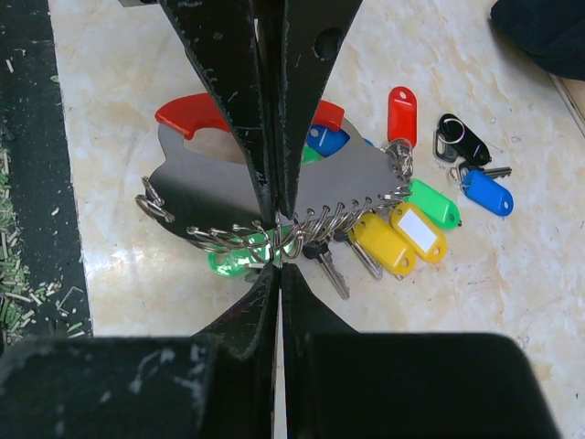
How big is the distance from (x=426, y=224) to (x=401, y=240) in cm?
2.3

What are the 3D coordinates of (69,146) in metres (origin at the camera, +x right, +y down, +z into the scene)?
(-0.114, -0.039, 0.182)

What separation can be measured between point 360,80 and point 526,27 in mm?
140

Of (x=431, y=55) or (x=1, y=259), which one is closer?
(x=1, y=259)

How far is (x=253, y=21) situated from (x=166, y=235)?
0.14 meters

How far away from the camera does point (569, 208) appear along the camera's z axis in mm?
290

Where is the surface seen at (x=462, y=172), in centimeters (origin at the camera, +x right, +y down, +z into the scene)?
(12.3, -3.6, 25.8)

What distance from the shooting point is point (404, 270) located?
0.743 feet

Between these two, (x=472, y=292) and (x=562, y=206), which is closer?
(x=472, y=292)

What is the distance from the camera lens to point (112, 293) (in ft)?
0.58

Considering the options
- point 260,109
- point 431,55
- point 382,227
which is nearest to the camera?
point 260,109

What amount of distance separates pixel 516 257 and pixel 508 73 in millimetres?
152

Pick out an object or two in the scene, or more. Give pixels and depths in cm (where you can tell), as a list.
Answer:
- keyring [220,187]
- green key [229,262]: 17.5 cm

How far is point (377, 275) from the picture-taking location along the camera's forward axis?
0.737 feet

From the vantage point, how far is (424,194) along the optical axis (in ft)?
0.78

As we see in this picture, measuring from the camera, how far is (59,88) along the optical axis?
0.18 metres

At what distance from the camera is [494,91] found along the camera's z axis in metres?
0.28

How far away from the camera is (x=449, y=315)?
238 millimetres
